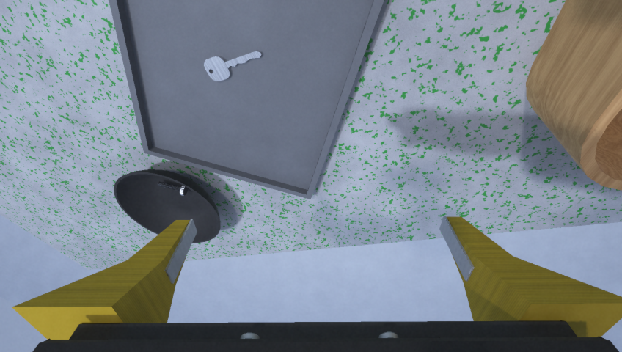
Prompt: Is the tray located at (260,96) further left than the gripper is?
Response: Yes.

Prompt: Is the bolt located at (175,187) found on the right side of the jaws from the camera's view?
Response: No.

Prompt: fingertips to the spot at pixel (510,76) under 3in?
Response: No.

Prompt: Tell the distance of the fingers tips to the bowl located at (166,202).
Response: ~34.5cm.

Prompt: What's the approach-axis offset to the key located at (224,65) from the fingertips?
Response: ~16.8cm.

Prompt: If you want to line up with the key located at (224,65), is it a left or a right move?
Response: Left.

